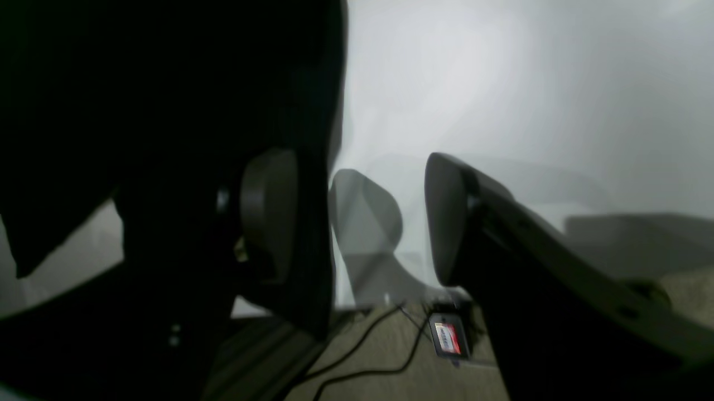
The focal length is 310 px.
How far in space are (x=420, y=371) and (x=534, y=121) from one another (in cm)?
96.1

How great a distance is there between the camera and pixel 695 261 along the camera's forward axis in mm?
84

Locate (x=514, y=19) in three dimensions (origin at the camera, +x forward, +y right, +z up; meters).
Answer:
(0.094, 0.049, 0.056)

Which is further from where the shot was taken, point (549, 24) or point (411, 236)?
point (411, 236)

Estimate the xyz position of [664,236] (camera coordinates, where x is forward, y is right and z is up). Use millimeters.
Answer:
(87, 88, -10)

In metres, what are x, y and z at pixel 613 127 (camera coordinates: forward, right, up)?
(0.087, 0.073, 0.021)

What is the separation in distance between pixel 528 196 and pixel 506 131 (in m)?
0.023

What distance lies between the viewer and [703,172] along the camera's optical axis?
8.0 cm

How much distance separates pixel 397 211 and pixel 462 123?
42 mm

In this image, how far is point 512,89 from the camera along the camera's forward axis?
3.85 inches

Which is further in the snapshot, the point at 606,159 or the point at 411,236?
the point at 411,236

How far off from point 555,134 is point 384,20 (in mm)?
72

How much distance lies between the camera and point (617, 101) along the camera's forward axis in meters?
0.086

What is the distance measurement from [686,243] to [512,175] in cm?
4.9

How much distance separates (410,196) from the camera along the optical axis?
0.400 feet

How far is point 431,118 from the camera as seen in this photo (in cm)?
11.2

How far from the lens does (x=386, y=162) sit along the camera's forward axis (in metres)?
0.124

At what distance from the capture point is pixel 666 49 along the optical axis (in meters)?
0.079

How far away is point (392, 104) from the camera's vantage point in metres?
0.118
